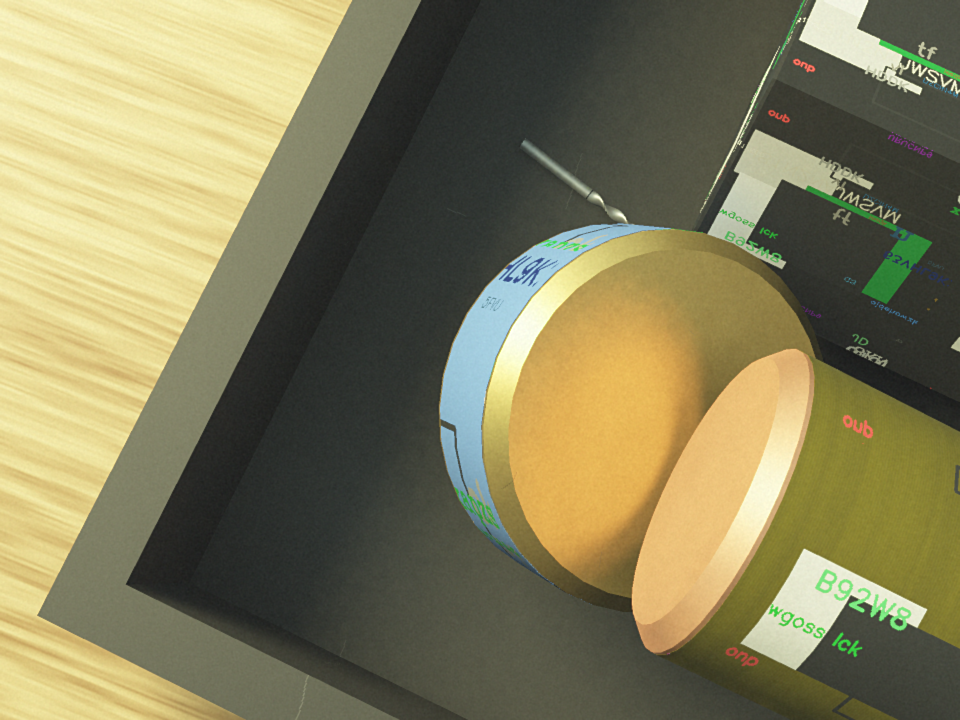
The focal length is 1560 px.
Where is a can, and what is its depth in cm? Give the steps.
Location: (599, 389)
Opposite edges: (490, 540), (719, 238)
Apparent size = sqrt((719 - 490)^2 + (540 - 238)^2) = 379 px
Actual size: about 8.3 cm
Depth = focal length * actual size / apparent size = 1560 * 8.3 / 379 = 34.2 cm
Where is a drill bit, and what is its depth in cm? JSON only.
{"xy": [571, 180], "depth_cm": 41.2}
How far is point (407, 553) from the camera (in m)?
0.40
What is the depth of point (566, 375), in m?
0.33
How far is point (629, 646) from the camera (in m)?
0.40
